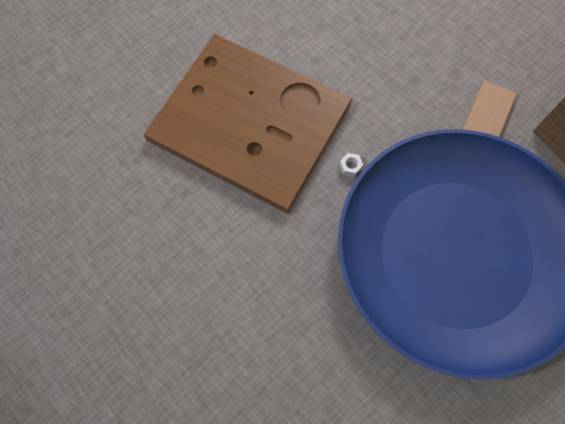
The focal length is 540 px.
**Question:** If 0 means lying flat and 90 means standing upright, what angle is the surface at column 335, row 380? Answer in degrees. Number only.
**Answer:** 0

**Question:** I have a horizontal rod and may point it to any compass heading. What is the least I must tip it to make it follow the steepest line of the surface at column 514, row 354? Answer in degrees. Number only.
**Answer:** 34

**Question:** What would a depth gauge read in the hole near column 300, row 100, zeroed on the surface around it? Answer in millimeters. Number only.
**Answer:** 4

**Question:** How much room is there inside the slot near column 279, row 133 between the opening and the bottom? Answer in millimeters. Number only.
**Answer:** 4

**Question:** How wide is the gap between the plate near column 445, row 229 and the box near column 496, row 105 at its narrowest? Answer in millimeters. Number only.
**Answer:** 13

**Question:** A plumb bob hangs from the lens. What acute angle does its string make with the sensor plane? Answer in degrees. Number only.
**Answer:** 71

